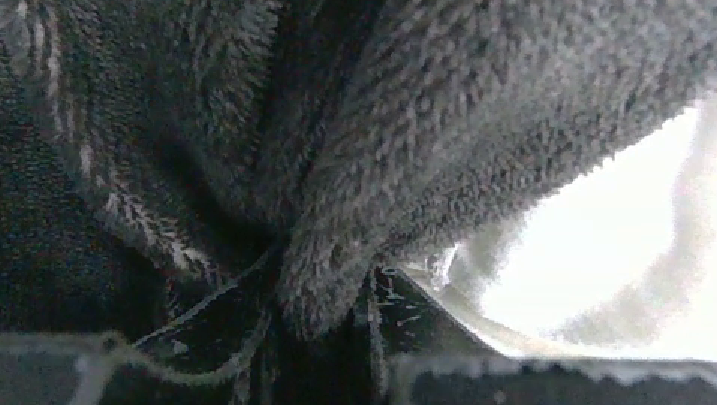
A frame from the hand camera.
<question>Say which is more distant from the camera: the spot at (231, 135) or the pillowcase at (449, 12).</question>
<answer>The spot at (231, 135)</answer>
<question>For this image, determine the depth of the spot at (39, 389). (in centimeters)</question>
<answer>3.4cm</answer>
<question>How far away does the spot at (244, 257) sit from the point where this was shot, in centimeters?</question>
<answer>12.3cm</answer>
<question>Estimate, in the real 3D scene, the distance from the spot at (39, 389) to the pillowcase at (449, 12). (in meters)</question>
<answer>0.061m</answer>
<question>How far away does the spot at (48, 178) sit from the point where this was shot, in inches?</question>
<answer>4.7in</answer>
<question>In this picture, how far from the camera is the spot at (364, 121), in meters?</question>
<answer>0.087m</answer>
